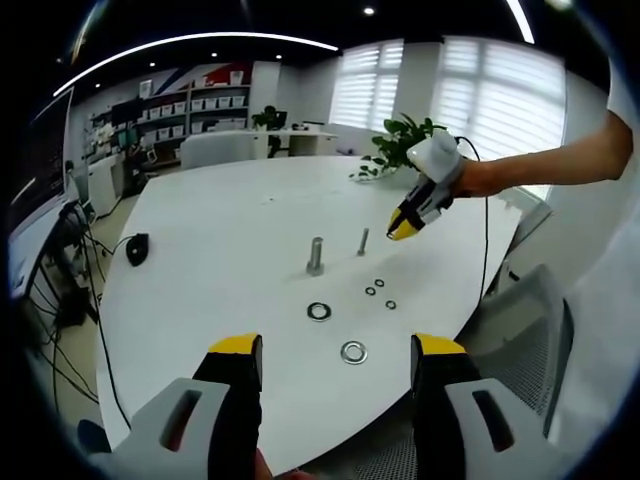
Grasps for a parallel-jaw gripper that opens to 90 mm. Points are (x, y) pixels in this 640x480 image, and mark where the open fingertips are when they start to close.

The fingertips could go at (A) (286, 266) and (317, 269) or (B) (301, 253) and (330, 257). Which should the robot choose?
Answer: B

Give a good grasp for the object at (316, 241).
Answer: [[298, 254], [333, 255]]

